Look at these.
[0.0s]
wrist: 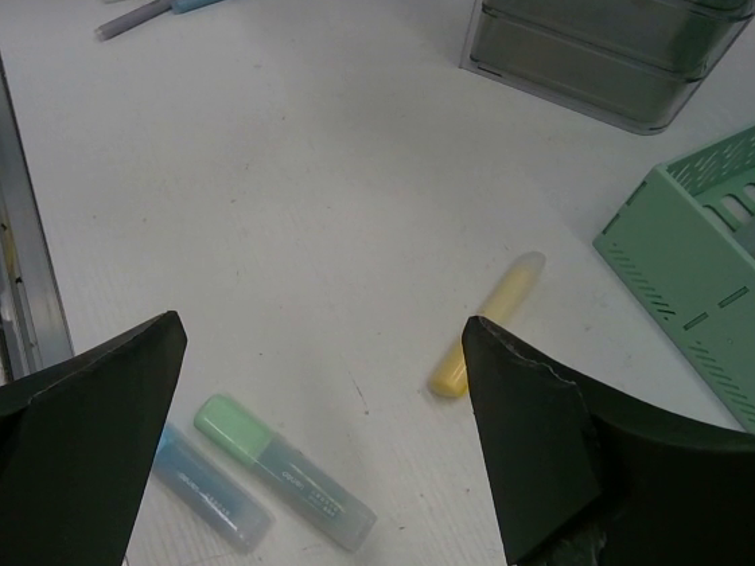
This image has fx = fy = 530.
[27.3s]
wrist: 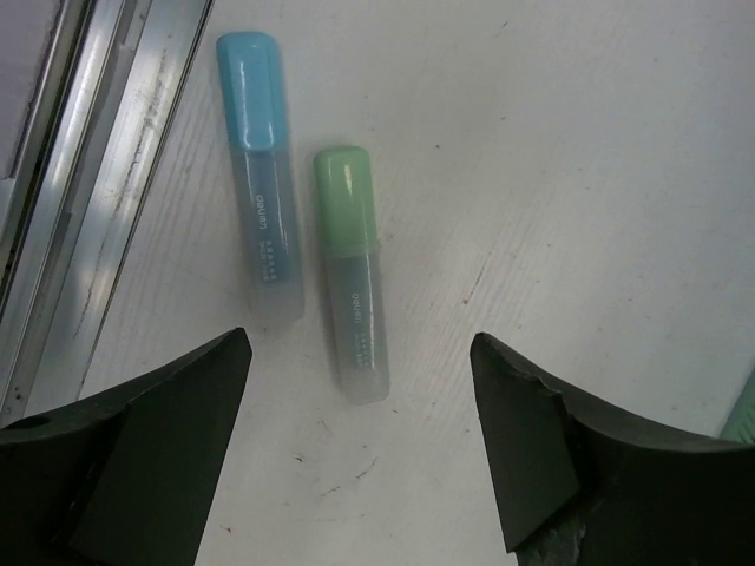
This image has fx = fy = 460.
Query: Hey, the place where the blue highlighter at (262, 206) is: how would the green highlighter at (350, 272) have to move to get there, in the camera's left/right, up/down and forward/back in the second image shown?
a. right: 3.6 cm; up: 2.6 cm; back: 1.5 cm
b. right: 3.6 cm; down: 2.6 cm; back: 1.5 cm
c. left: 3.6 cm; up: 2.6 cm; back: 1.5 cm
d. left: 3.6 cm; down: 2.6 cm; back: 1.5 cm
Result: c
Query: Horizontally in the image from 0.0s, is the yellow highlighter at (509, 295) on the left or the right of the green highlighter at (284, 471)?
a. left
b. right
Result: b
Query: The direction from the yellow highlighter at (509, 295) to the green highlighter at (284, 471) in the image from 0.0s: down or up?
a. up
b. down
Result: b
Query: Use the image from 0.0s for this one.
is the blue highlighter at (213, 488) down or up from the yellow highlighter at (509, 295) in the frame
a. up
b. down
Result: b
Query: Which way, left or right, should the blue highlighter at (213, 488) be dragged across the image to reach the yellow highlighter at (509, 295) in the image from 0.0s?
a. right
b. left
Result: a
